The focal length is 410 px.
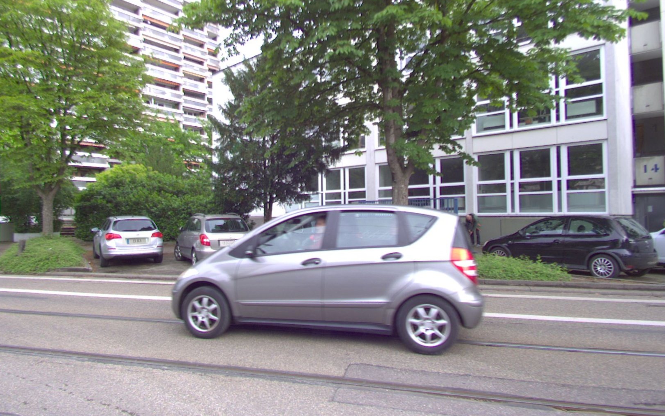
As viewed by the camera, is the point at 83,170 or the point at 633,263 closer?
the point at 633,263

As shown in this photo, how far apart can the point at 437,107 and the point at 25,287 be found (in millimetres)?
10491

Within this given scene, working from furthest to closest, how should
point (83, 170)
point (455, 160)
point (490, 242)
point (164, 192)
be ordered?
1. point (83, 170)
2. point (455, 160)
3. point (164, 192)
4. point (490, 242)

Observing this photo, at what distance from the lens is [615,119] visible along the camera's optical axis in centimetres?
1671

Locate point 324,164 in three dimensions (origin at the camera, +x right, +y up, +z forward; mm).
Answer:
(-366, 1775, 17265)

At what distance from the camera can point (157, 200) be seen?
59.9 feet

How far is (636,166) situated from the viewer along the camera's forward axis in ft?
74.8

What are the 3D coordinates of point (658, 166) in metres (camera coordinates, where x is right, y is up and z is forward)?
(16.60, 2.11, 22.26)

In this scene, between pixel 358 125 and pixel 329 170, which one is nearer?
pixel 358 125

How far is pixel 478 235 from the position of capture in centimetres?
459

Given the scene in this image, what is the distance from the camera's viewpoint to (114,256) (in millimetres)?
11214

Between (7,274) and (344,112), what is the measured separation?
1124 centimetres

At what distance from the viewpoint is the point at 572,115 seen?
697 inches

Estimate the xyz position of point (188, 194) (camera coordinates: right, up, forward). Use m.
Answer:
(-7.56, 0.69, 20.96)

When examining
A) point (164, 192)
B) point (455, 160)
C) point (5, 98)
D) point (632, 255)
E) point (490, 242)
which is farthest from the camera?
point (455, 160)

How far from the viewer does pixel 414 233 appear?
14.6ft

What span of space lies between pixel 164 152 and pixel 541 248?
43069 millimetres

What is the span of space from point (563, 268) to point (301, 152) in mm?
11639

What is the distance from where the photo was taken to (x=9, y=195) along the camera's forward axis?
64.7 ft

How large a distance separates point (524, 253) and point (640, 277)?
723cm

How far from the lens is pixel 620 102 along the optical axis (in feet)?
59.4

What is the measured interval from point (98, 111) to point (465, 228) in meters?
13.1

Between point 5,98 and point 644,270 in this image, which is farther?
point 5,98
